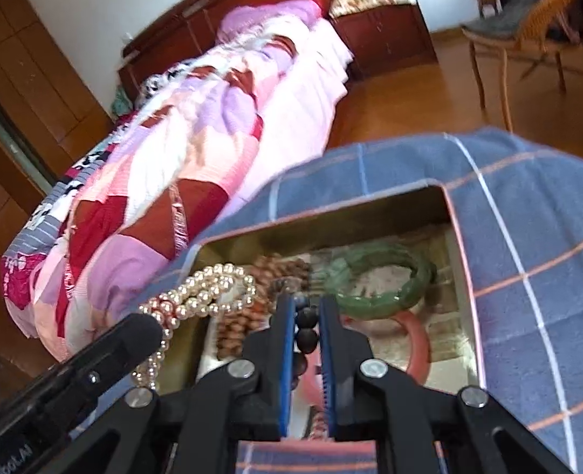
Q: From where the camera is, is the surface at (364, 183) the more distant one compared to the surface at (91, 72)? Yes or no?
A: no
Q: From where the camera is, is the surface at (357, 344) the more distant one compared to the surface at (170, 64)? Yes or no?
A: no
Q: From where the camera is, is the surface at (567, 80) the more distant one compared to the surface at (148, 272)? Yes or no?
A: yes
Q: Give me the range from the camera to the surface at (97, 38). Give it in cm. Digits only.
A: 236.0
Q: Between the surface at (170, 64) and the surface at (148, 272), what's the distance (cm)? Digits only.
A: 231.8
